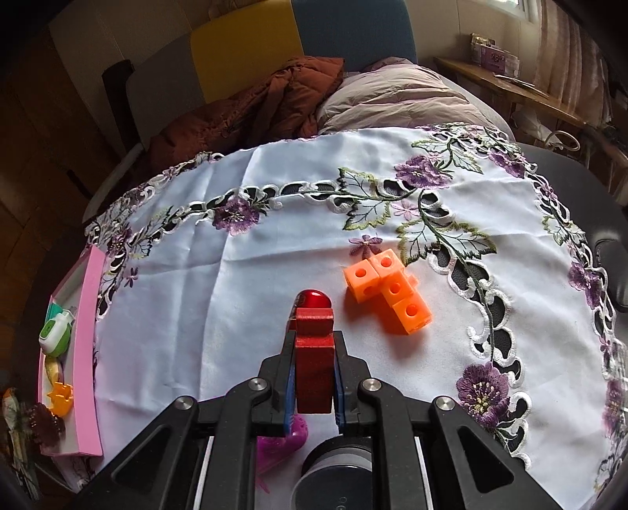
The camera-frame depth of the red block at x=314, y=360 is 10 cm.
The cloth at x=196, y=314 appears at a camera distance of 19 cm.
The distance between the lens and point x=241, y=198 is 26 cm.
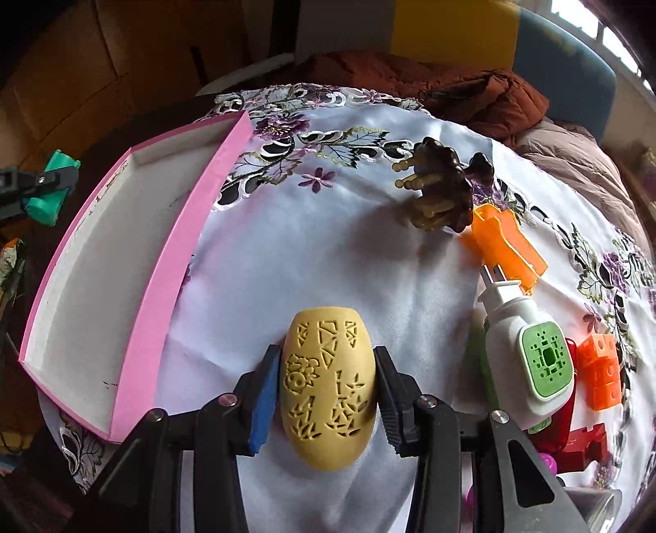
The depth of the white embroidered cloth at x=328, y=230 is 16 cm.
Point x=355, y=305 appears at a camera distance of 14 cm.
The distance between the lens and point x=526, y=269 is 13 cm.
